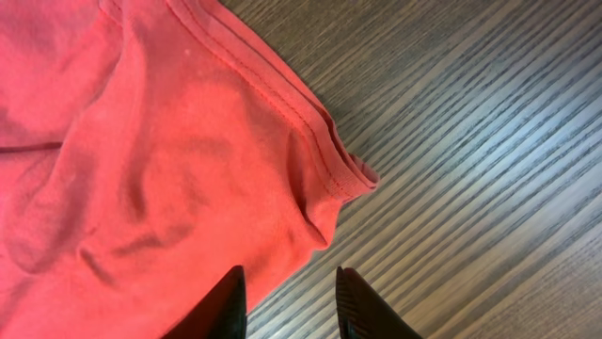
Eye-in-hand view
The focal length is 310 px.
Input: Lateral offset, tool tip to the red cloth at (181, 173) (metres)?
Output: That's 0.063 m to the left.
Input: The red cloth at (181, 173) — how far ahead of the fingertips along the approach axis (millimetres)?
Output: Looks like 75 mm.
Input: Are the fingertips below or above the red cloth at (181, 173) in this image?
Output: The fingertips appear below the red cloth at (181, 173) in the image.
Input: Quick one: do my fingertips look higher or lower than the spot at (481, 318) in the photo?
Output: The fingertips are higher in the photo.
